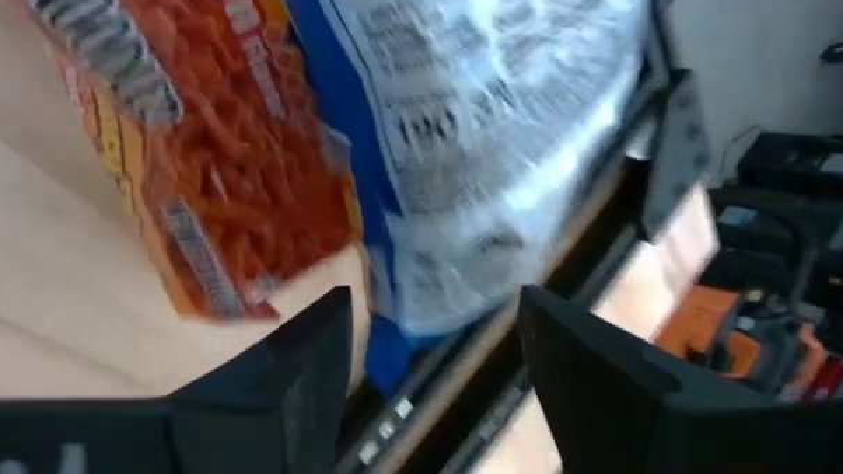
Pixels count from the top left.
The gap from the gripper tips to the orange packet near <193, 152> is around 64 millimeters.
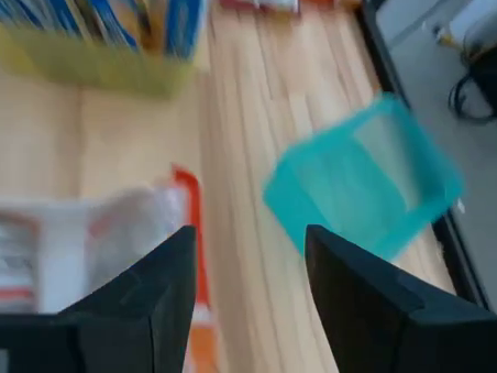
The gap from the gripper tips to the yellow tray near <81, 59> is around 271 millimeters.
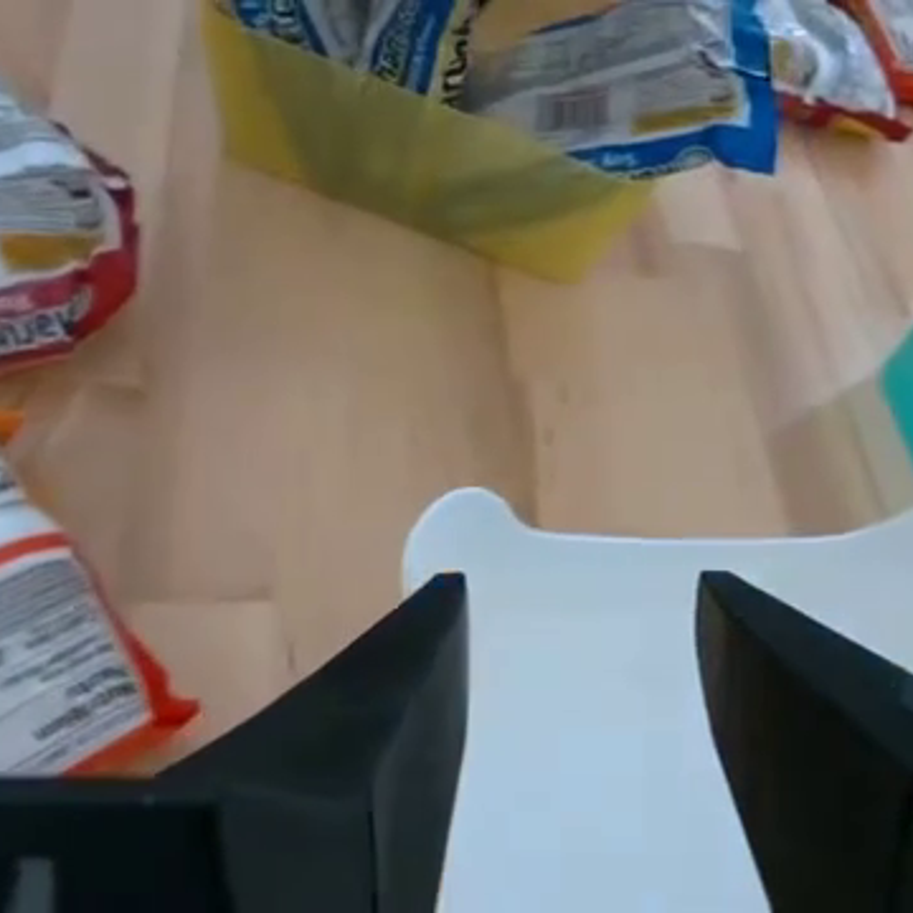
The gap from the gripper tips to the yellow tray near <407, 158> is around 260 millimeters.
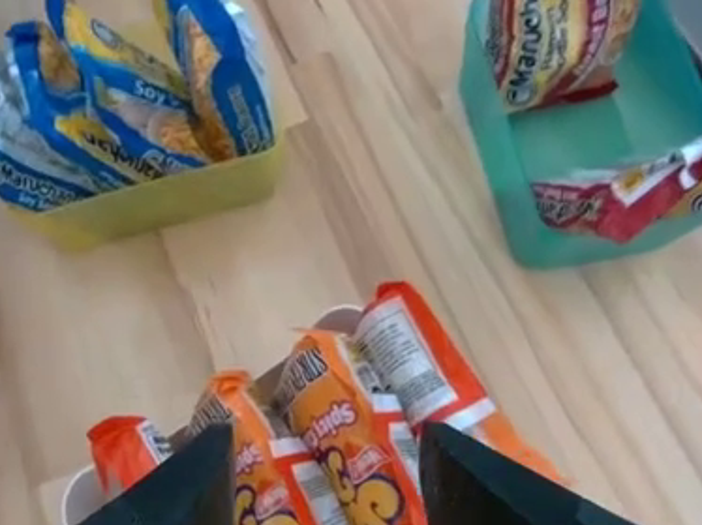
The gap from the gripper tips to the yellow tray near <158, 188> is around 311 millimeters.
